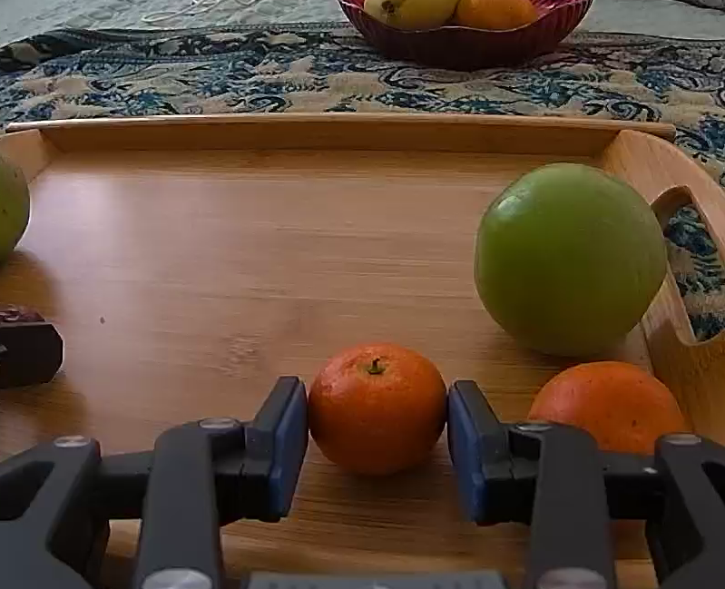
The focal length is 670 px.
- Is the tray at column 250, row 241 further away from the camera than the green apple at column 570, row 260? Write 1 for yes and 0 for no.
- 1
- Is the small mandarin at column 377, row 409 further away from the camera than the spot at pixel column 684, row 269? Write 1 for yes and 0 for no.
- 0
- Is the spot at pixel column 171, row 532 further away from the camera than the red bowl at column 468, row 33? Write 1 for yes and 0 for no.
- 0
